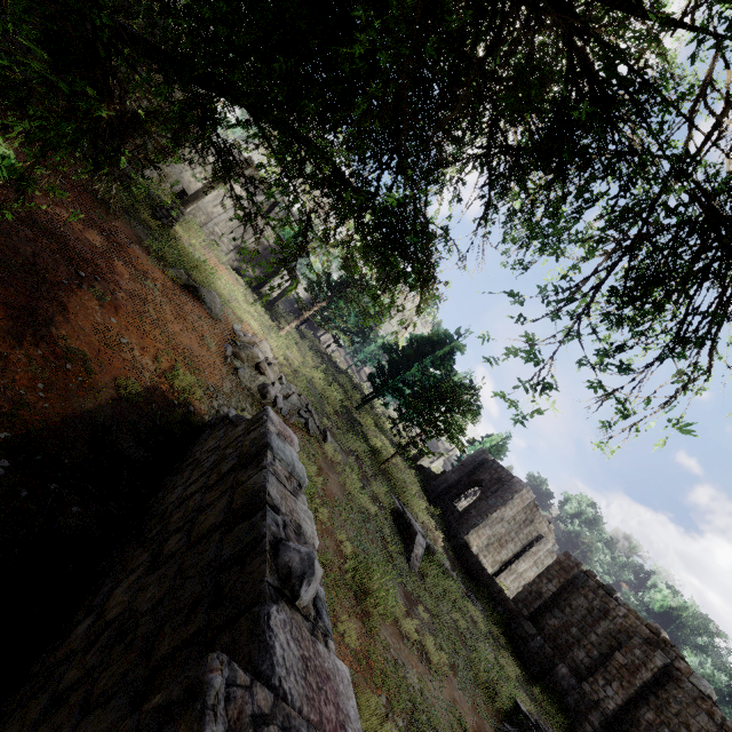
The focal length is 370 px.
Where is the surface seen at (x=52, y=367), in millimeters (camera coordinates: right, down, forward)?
(-4829, 26, 5629)

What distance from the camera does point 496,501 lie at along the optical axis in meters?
26.1

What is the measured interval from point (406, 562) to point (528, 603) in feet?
34.9

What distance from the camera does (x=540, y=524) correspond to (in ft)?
90.4

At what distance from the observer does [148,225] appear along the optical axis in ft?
42.6

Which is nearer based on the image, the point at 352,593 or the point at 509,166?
the point at 509,166

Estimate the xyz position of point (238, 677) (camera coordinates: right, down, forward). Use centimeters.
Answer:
(-52, 127, 149)

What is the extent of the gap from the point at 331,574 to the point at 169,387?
5.75m

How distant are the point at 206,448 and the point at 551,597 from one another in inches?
868

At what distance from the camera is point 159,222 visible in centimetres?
1369

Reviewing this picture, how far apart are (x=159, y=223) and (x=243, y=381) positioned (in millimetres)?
7161

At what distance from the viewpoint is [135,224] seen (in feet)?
40.4

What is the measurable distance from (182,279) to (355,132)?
11.9 meters

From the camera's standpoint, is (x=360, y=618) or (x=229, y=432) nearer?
(x=229, y=432)

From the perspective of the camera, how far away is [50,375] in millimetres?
5523

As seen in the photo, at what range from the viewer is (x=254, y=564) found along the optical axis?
250 cm

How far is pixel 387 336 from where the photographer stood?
5625 centimetres

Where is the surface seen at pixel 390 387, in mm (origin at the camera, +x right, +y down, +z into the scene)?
(2029, 1746, 30203)

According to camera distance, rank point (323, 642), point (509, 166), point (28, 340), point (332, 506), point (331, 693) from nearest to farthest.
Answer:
point (331, 693), point (323, 642), point (509, 166), point (28, 340), point (332, 506)

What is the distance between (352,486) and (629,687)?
577 inches

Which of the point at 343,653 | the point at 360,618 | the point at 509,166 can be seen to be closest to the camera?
the point at 509,166

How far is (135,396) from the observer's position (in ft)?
22.4

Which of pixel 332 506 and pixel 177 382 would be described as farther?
pixel 332 506
